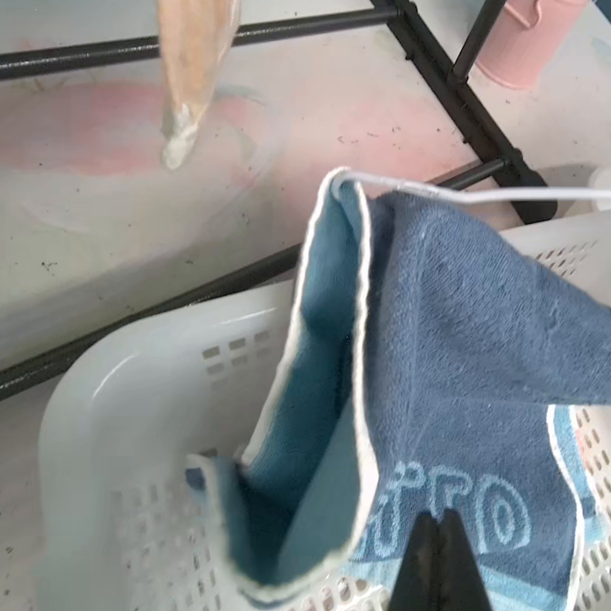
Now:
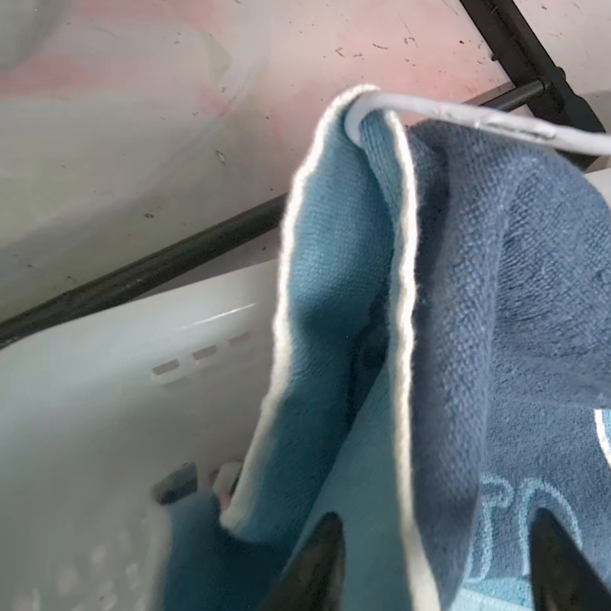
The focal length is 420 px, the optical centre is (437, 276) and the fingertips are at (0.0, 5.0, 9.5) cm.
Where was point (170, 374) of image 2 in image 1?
[213, 359]
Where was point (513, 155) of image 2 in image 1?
[433, 208]
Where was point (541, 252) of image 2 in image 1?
[461, 271]
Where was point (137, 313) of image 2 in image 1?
[193, 313]
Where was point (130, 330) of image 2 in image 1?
[189, 323]
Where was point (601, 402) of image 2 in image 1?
[531, 396]
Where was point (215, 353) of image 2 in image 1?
[244, 346]
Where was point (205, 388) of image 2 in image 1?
[233, 375]
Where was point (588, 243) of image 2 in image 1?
[493, 266]
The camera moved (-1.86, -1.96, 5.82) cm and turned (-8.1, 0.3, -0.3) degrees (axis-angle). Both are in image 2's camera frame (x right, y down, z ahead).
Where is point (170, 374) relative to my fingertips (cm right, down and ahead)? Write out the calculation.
In image 1: (213, 359)
Lens distortion: small
Without the rotation = (213, 359) rotated by (8.1, -0.3, 0.3) degrees = (214, 298)
Disparity in y = 298 - 374 = -76 px
Pixels from centre = 298 - 276 = 22 px
Depth = (focal length × move down - pixels from centre × move ahead) / disparity = (420 × (-1.96) - 22 × 5.82) / (-76) = (-823.2 - 128.04) / (-76) = -951.24 / (-76) = 12.5 cm
Right of the camera ≈ -7.9 cm
Down from the camera ≈ 2.7 cm
Offset = (right, down, depth) - fingertips = (-7.9, 2.7, 12.5) - (0.0, 5.0, 9.5) = (-7.9, -2.3, 3.0) cm
If I closed now, would that point be between the fingertips? no
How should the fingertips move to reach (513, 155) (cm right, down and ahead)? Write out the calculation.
In image 1: (433, 208)
Lens distortion: small
Without the rotation = (433, 208) rotated by (8.1, -0.3, 0.3) degrees = (431, 145)
Disparity in x = 431 - 513 = -82 px
Pixels from centre = 431 - 437 = -6 px
Depth = (focal length × move right - pixels from centre × move ahead) / disparity = (420 × (-1.86) - (-6) × 5.82) / (-82) = (-781.2 - (-34.92)) / (-82) = -746.28 / (-82) = 9.1 cm
Right of the camera = (x - centre x) × depth / focal length = (513 - 437) × 9.1 / 420 = 1.6 cm
Down from the camera = (y - centre y) × depth / focal length = (155 - 276) × 9.1 / 420 = -2.6 cm
Offset = (right, down, depth) - fingertips = (1.6, -2.6, 9.1) - (0.0, 5.0, 9.5) = (1.6, -7.6, -0.4) cm
If I closed now, would that point be between the fingertips? no
